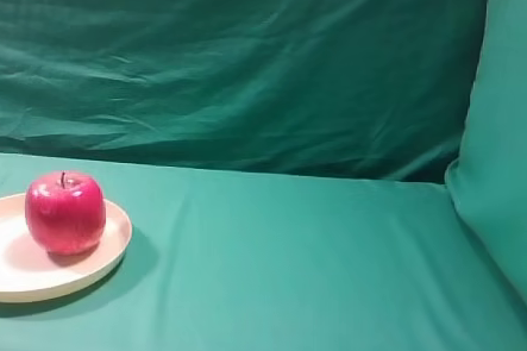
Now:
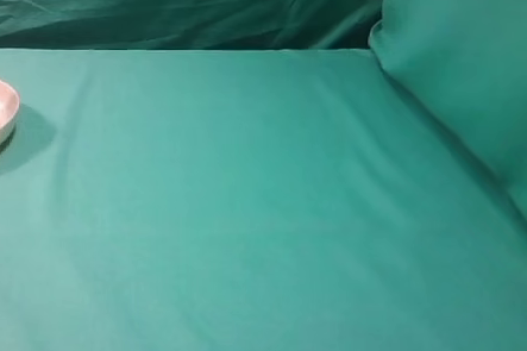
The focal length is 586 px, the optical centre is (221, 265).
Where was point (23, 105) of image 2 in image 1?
[133, 229]
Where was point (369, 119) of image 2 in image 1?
[439, 265]
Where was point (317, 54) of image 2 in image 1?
[394, 186]
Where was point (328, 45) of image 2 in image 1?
[406, 176]
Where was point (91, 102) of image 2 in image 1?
[189, 227]
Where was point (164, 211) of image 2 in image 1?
[249, 349]
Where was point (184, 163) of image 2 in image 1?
[269, 299]
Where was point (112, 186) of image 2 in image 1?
[205, 318]
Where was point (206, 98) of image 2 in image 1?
[290, 229]
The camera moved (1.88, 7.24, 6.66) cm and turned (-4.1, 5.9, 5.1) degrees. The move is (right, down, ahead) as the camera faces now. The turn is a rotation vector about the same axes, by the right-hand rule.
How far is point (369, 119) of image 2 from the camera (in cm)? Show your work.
Same point in image 1: (439, 265)
Lens distortion: small
Corrected for the turn = (439, 265) rotated by (4.1, -5.9, -5.1) degrees = (371, 207)
Disparity in y = 207 - 119 = 88 px
Pixels from centre = 207 - 265 = -58 px
Depth = (focal length × move down - pixels from centre × move ahead) / disparity = (586 × 7.24 - (-58) × 6.66) / 88 = (4242.64 - (-386.28)) / 88 = 4628.92 / 88 = 52.6 cm
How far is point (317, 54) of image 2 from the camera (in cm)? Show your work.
Same point in image 1: (394, 186)
Lens distortion: small
Corrected for the turn = (394, 186) rotated by (4.1, -5.9, -5.1) degrees = (323, 133)
Disparity in y = 133 - 54 = 79 px
Pixels from centre = 133 - 265 = -132 px
Depth = (focal length × move down - pixels from centre × move ahead) / disparity = (586 × 7.24 - (-132) × 6.66) / 79 = (4242.64 - (-879.12)) / 79 = 5121.76 / 79 = 64.8 cm
